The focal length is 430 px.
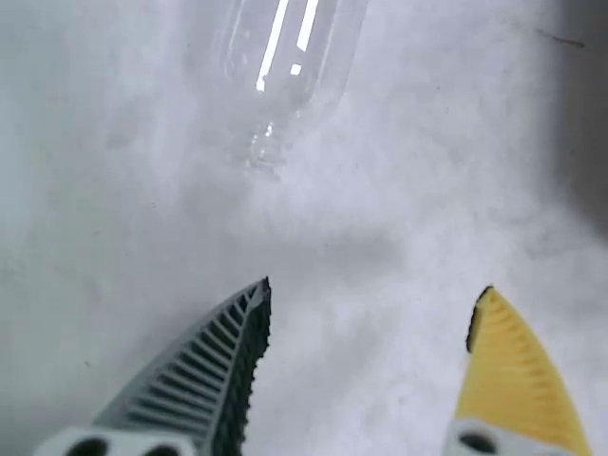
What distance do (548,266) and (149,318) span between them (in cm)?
14.3

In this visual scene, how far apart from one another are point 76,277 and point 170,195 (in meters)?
0.044

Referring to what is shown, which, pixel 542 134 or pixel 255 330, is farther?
pixel 542 134

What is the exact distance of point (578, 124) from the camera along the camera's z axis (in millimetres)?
158

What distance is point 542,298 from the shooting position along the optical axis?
0.152 m

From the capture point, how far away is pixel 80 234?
15.6 cm

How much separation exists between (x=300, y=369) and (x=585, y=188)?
0.398ft

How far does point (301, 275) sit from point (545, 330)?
8.7 centimetres

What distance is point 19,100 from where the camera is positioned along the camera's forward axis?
161 mm

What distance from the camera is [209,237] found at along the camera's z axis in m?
0.156

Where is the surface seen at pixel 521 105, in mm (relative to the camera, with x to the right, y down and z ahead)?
(80, -45, 159)

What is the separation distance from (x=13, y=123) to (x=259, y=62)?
0.311 feet

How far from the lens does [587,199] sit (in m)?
0.155

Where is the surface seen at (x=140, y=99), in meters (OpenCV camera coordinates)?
(-0.062, -0.048, 0.161)

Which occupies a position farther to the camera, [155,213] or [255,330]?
[155,213]

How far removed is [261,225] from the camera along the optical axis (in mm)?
156

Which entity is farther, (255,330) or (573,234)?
(573,234)

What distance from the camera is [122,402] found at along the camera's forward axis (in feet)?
0.272

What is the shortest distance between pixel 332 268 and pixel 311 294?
0.012m

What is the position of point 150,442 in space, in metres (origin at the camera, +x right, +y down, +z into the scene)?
(-0.026, 0.035, 0.071)

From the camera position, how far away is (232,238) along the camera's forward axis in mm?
155
